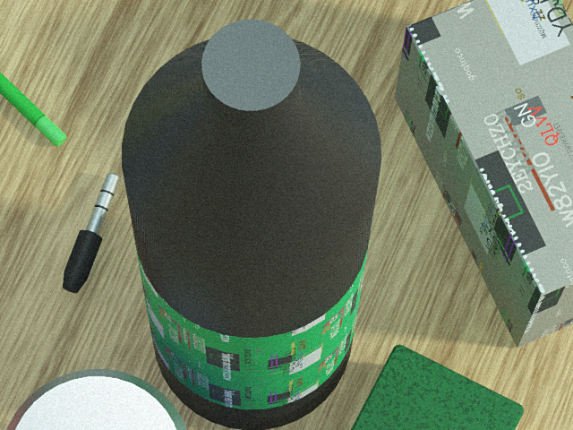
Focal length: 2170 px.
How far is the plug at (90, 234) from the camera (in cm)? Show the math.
Actual span ≈ 5.7 cm
Edge pixels: (69, 291), (114, 174)
Span in pixels = √((114 - 69)² + (291 - 174)²) = 125 px
Distance from the camera = focal length × actual span / span in pixels = 2170 × 5.7 / 125 = 99.0 cm
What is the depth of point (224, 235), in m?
0.707
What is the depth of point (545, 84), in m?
0.903
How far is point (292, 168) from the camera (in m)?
0.691
